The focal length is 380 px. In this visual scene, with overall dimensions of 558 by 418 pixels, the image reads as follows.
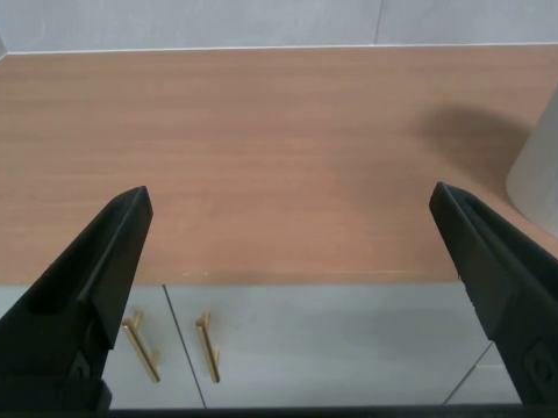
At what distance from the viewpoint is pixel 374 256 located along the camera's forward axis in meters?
0.382

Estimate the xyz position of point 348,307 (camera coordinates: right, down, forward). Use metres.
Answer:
(0.075, 0.107, 0.409)

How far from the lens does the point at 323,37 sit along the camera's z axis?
79.7 centimetres

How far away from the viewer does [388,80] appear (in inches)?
26.97

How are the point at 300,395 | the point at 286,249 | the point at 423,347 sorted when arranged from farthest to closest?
the point at 300,395 > the point at 423,347 > the point at 286,249

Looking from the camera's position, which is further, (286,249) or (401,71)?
(401,71)

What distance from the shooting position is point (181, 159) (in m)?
0.499

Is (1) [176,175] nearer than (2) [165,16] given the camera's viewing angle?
Yes

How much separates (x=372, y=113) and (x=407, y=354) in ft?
1.190

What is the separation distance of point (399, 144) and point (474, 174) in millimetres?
105

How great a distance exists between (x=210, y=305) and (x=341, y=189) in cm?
20.4

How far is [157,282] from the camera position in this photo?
356mm

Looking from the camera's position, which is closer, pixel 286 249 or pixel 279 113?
pixel 286 249

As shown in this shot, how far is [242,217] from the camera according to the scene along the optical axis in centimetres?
42.0

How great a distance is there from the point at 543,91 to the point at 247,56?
0.547 meters

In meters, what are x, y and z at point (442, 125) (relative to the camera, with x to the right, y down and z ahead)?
(0.245, -0.125, 0.570)

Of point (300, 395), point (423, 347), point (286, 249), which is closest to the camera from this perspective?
point (286, 249)

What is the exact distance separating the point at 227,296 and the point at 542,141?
1.185ft

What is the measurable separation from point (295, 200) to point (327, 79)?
340 mm

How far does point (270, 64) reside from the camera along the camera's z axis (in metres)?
0.735

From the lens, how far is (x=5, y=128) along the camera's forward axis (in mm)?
561

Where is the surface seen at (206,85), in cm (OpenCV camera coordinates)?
(-12.9, -22.2, 66.8)

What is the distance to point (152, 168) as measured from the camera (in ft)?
1.594
